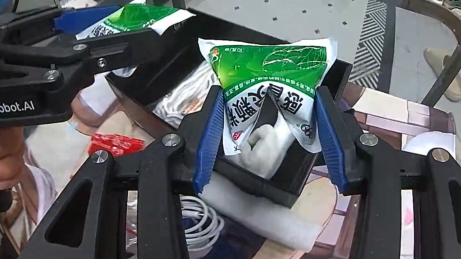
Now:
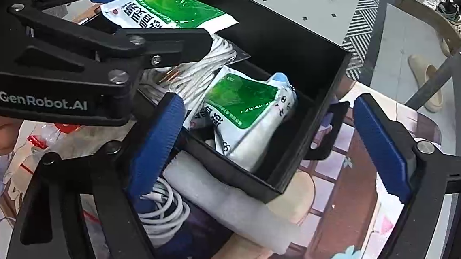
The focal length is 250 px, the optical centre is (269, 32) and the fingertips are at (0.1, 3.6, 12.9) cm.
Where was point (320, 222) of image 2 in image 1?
[344, 221]
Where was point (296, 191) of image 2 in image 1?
[319, 194]
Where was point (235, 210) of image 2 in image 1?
[262, 216]
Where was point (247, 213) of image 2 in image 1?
[274, 218]
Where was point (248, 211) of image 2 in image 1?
[274, 216]
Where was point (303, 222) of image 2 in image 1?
[328, 223]
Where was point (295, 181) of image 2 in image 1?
[316, 185]
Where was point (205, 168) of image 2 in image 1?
[233, 183]
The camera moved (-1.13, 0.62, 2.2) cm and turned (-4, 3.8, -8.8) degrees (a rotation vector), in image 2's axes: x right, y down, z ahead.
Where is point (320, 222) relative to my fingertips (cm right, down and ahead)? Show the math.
Match in image 1: (344, 221)
Lens distortion: significant, but it mostly cancels in the depth
With the camera's turn undone = (344, 221) rotated by (4, -3.8, 8.8) degrees = (297, 200)
Disparity in x = 297 − 320 = -23 px
Pixels from centre = 297 − 269 = 28 px
Depth = (focal length × move right − pixels from centre × move ahead) ÷ disparity = (250 × (-1.13) − 28 × 2.2) ÷ (-23) = (-282.5 − 61.6) ÷ (-23) = -344.1 ÷ (-23) = 15.0 cm
Right of the camera ≈ 4.0 cm
Down from the camera ≈ 14.8 cm
Offset = (right, down, depth) − fingertips = (4.0, 14.8, 15.0) − (0.1, 3.6, 12.9) = (3.9, 11.2, 2.1) cm
Between the fingers? no
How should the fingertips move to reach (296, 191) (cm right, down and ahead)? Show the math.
Match in image 1: (319, 194)
Lens distortion: significant, but it mostly cancels in the depth
With the camera's turn undone = (319, 194) rotated by (4, -3.8, 8.8) degrees = (278, 173)
Disparity in x = 278 − 296 = -18 px
Pixels from centre = 278 − 269 = 9 px
Depth = (focal length × move right − pixels from centre × move ahead) ÷ disparity = (250 × (-1.13) − 9 × 2.2) ÷ (-18) = (-282.5 − 19.8) ÷ (-18) = -302.3 ÷ (-18) = 16.8 cm
Right of the camera ≈ 2.1 cm
Down from the camera ≈ 12.6 cm
Offset = (right, down, depth) − fingertips = (2.1, 12.6, 16.8) − (0.1, 3.6, 12.9) = (2.0, 9.0, 3.9) cm
Between the fingers? no
